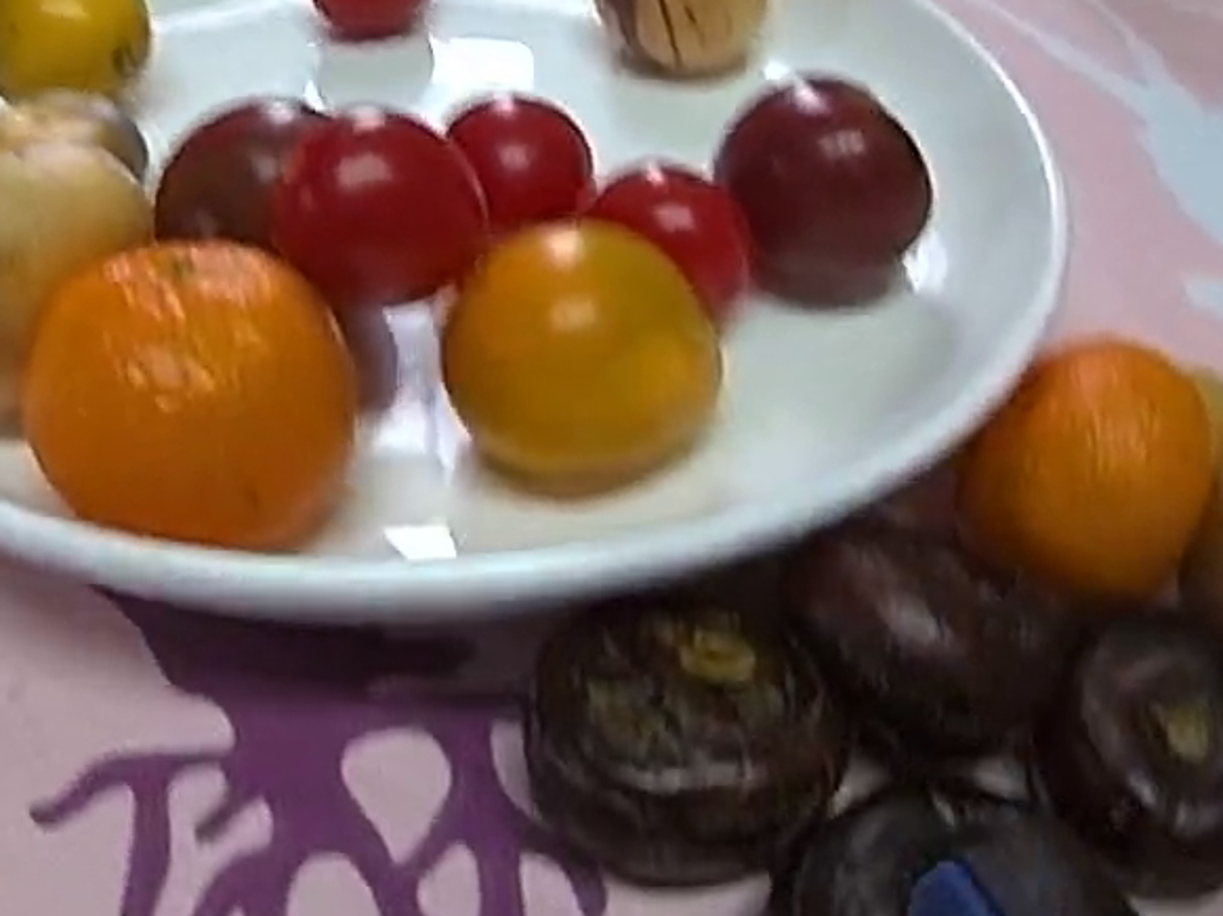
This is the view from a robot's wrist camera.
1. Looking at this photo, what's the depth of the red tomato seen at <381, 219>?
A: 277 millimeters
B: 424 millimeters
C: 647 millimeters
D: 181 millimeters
D
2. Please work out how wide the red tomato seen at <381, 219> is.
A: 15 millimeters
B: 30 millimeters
B
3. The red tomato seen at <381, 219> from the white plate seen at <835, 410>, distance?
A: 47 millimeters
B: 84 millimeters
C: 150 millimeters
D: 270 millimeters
B
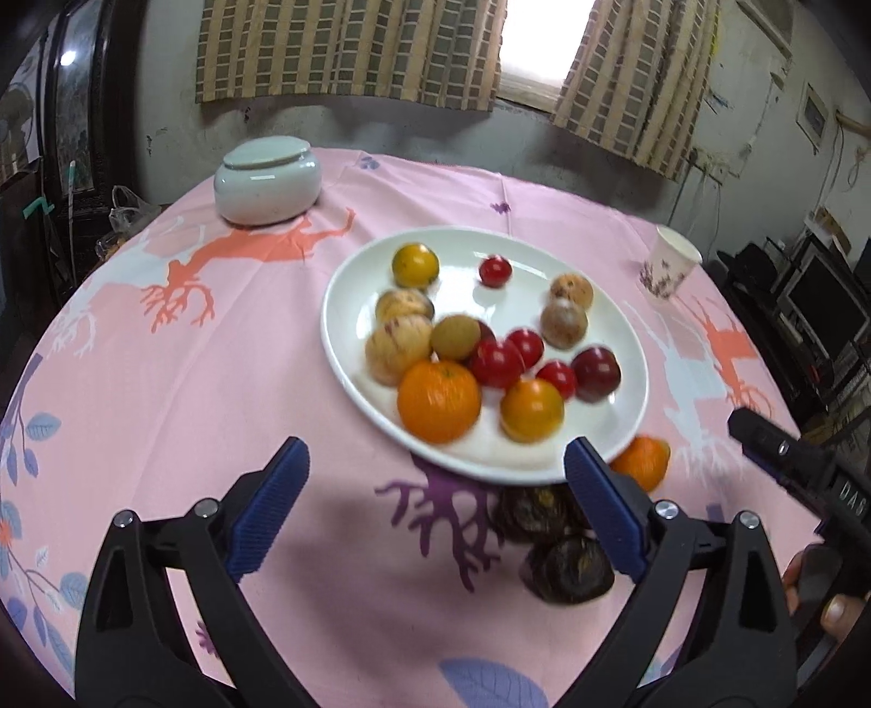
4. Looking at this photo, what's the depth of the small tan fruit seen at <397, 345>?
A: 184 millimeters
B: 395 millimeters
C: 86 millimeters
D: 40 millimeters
A
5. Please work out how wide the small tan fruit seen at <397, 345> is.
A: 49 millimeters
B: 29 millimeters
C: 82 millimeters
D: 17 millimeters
B
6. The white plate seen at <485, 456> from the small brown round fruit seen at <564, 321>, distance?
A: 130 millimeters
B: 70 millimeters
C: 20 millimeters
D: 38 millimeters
A
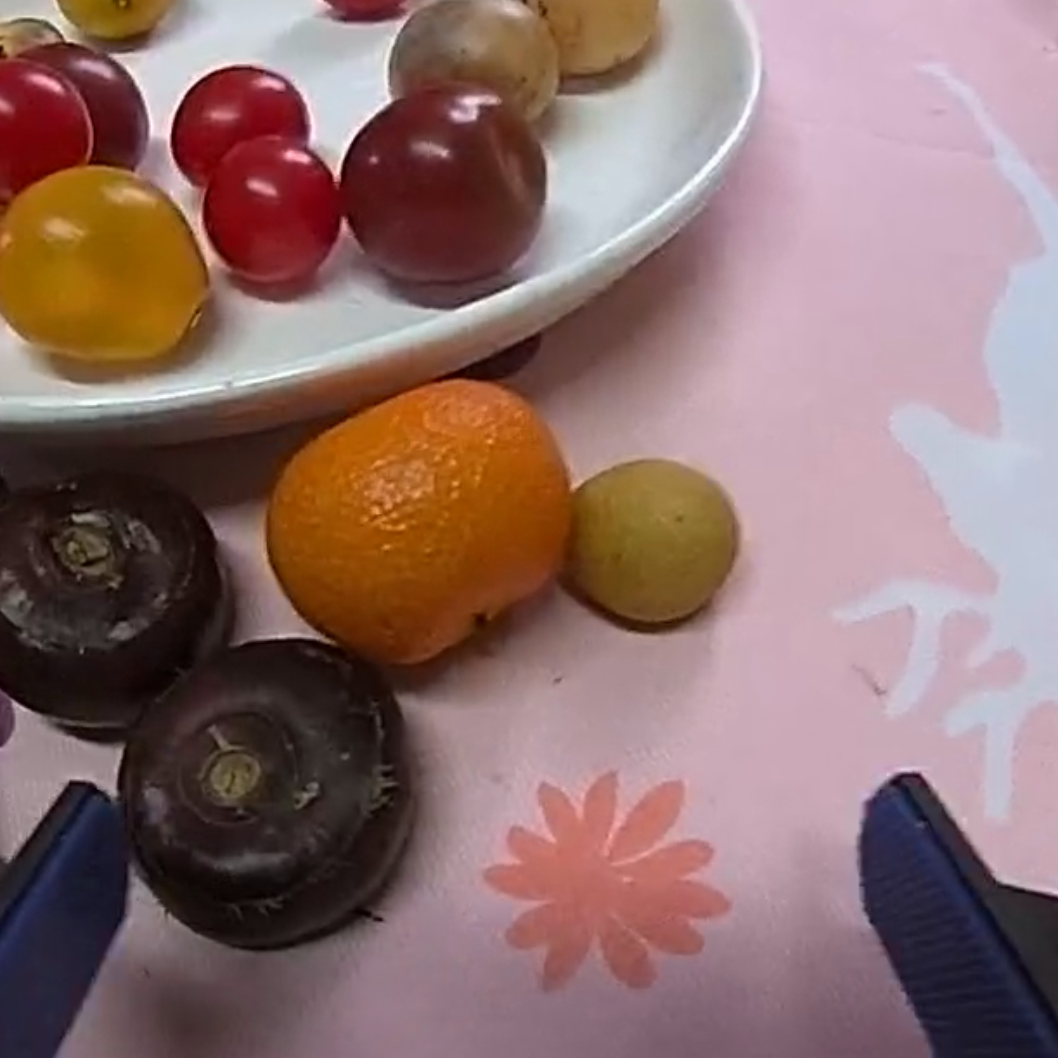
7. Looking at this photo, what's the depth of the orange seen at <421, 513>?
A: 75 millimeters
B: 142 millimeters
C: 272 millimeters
B
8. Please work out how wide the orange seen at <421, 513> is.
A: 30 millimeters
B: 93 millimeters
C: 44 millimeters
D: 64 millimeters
C
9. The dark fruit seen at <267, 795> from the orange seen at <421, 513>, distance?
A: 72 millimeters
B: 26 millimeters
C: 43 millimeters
C
